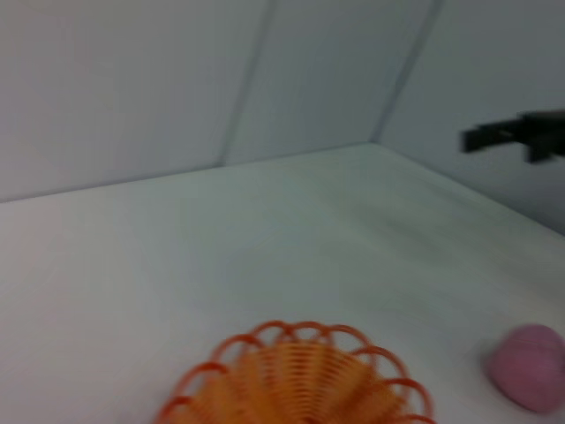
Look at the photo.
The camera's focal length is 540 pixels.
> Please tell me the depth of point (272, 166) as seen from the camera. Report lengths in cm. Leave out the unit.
67.4
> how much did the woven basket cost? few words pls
can't tell from the photo
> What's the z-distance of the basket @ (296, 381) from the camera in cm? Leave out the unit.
32.3
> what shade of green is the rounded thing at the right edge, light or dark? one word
Pink
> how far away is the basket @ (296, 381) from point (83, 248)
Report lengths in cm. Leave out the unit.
19.3
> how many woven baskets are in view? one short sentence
There is one woven basket in view.
